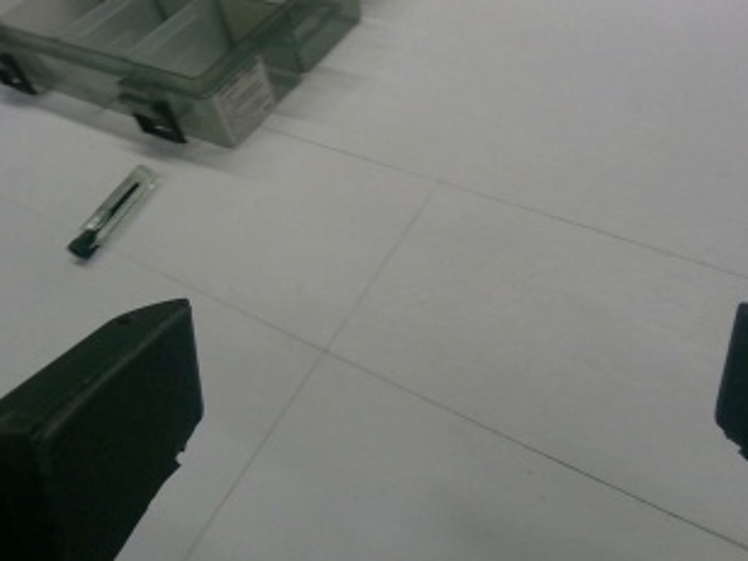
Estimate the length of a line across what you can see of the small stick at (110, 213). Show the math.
Real size ≈ 5.3 cm
Endpoints: (71, 253), (152, 173)
Size in pixels = √((152 - 71)² + (253 - 173)²) = 114 px
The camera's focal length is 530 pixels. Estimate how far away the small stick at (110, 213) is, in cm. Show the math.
Depth = focal length · real size / size in pixels = 530 · 5.3 / 114 = 24.6 cm
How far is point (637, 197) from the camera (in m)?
0.22
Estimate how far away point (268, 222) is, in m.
0.23
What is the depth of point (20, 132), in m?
0.29
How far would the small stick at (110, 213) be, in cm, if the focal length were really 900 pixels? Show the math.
Depth = focal length · real size / size in pixels = 900 · 5.3 / 114 = 41.8 cm
